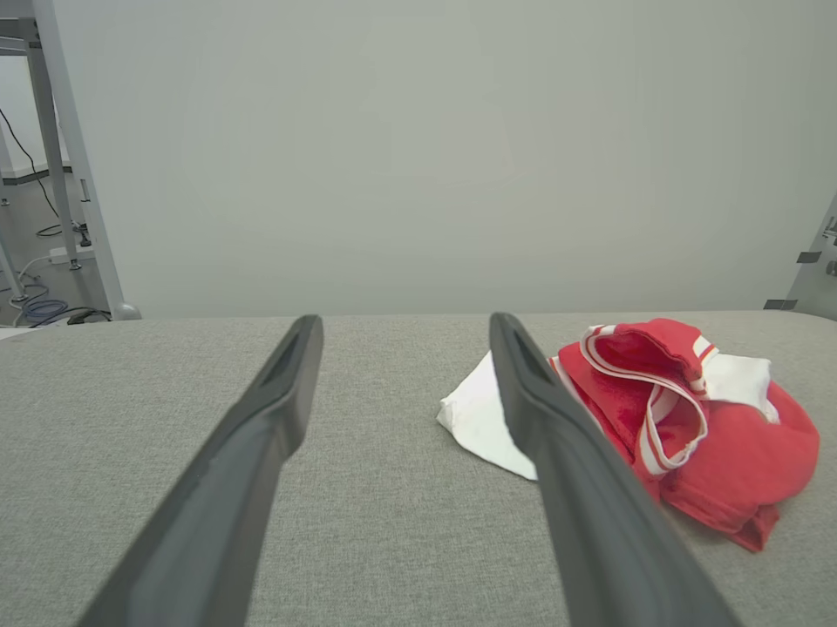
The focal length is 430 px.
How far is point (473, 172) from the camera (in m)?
0.633
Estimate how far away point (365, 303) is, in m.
0.735
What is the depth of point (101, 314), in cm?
110.0
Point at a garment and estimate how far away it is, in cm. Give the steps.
Position in the image: (669, 435)
Opposite edges: (628, 324), (778, 518)
Apparent span = sqrt((778 - 628)**2 + (518 - 324)**2) = 245 px
Physical span ~ 14.1 cm
Depth = focal length * physical span / apparent span = 430 * 14.1 / 245 = 24.7 cm
